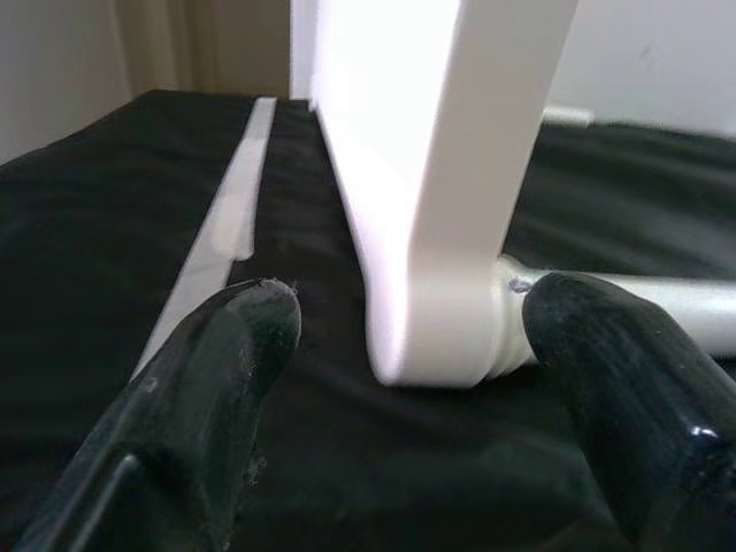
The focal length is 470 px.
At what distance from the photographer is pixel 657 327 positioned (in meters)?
0.068

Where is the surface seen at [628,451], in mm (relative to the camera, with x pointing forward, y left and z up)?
(66, -37, -25)

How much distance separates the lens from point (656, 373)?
6.4cm

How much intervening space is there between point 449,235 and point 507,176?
0.028 m

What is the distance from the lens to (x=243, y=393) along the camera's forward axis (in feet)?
0.233

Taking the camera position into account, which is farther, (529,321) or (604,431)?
(529,321)

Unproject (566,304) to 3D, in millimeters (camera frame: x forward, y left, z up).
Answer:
(85, -35, -5)

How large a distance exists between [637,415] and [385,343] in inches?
4.79

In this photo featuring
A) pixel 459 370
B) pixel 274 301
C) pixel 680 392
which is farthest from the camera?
pixel 459 370

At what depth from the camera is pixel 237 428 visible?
0.069 metres

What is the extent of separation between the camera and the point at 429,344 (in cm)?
16.9

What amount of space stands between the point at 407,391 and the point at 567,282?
110 mm

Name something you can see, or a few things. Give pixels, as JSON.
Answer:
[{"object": "flat white slat", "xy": [220, 224]}]

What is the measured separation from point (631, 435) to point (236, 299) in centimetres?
6.6

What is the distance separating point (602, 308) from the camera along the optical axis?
2.99 inches

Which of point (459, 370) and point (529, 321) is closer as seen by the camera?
point (529, 321)

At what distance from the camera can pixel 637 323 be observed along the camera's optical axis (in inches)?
2.74

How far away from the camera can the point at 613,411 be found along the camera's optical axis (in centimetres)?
6.9
